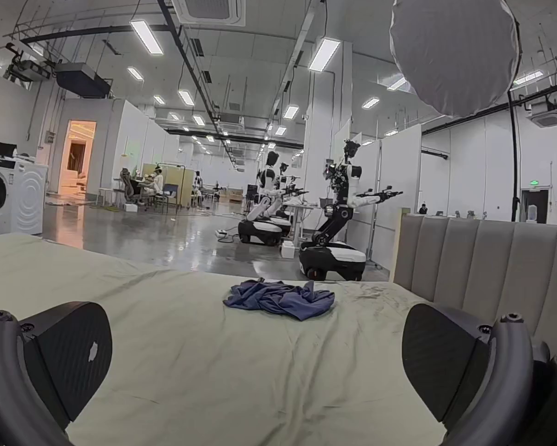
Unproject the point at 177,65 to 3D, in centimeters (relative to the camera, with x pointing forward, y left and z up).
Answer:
(618.3, 286.4, 446.2)

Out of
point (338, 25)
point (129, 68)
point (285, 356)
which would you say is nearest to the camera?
point (285, 356)

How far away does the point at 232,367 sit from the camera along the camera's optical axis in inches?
19.04

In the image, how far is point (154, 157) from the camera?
6.828 m

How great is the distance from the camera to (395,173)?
3031 millimetres

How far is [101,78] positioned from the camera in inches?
207.91

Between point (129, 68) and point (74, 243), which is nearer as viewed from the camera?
point (74, 243)

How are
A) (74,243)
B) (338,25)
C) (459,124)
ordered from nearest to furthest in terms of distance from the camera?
(74,243)
(338,25)
(459,124)

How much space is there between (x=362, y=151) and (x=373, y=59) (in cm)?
463.4

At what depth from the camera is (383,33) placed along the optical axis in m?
5.005

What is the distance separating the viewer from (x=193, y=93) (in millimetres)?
7100

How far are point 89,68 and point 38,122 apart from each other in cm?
221.0

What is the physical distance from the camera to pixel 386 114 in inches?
303.45

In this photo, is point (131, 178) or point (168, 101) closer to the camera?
point (131, 178)

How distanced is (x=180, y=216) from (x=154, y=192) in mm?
1036

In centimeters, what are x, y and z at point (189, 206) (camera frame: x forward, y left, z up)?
(682.7, 241.5, 40.9)

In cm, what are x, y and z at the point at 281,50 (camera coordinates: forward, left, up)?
(626.0, -18.1, 479.8)

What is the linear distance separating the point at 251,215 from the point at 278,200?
537mm

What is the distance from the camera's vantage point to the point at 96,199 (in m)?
5.818

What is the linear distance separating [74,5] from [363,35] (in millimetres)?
7656

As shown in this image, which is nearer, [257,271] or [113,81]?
[257,271]

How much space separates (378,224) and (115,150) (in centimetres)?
650.8

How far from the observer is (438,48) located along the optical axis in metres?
0.975
